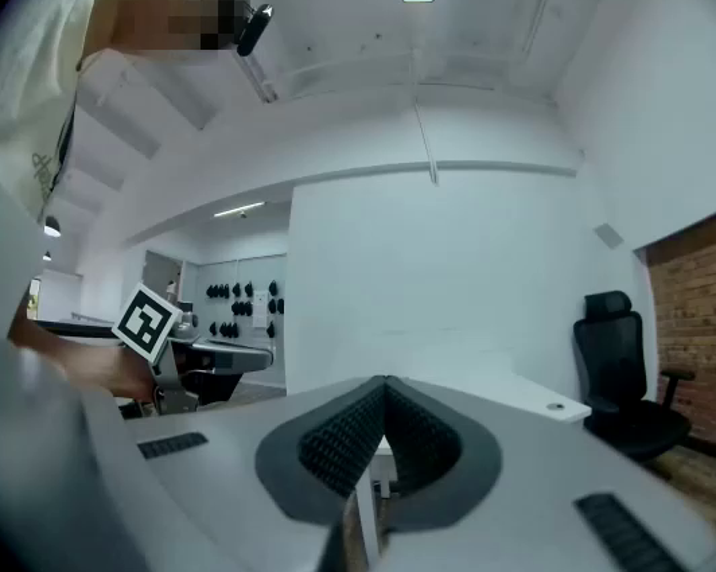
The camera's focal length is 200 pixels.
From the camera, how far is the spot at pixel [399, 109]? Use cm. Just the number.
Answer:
133.7
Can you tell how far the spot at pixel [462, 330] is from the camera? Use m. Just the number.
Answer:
1.009
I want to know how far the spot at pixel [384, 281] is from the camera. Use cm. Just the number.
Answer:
115.6
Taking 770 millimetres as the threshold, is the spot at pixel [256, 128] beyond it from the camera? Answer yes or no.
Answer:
yes
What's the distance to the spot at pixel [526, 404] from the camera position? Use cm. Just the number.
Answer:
52.2
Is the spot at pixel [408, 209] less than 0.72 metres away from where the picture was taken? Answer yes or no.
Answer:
no
